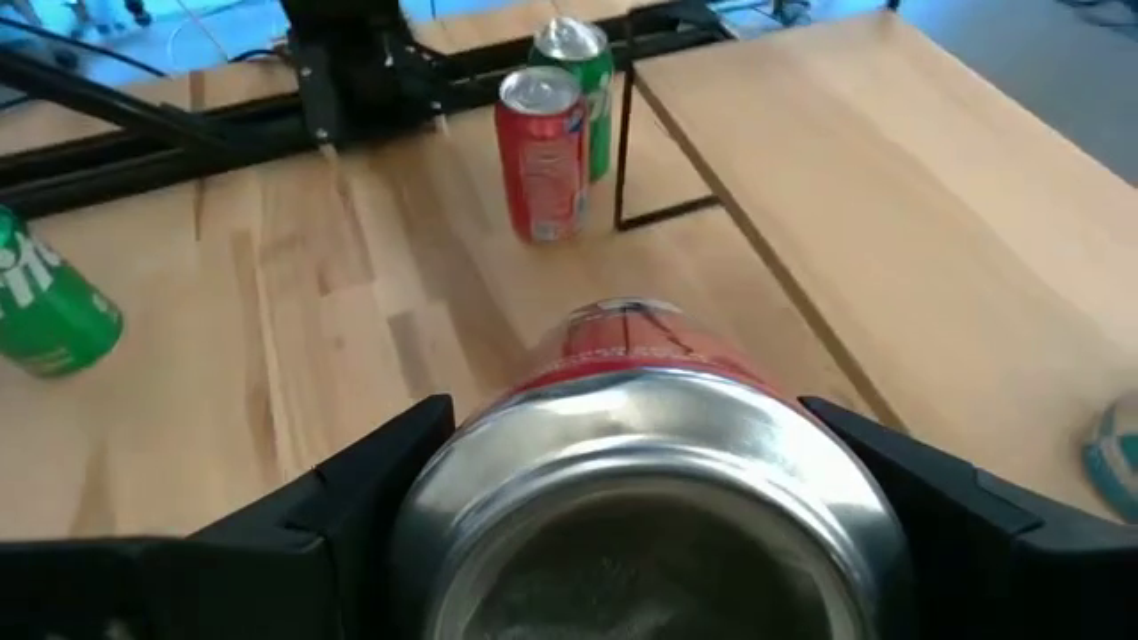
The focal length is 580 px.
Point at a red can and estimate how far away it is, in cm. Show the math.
Location: (541, 152)
Endpoints: (540, 66), (544, 240)
Apparent span = √((544 - 540)² + (240 - 66)²) = 174 px
True span ≈ 12.7 cm
Depth = focal length × true span / apparent span = 580 × 12.7 / 174 = 42.3 cm
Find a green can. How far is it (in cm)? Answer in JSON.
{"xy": [578, 72], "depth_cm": 41.0}
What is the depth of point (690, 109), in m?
0.33
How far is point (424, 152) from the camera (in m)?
0.54
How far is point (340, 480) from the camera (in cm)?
7.0
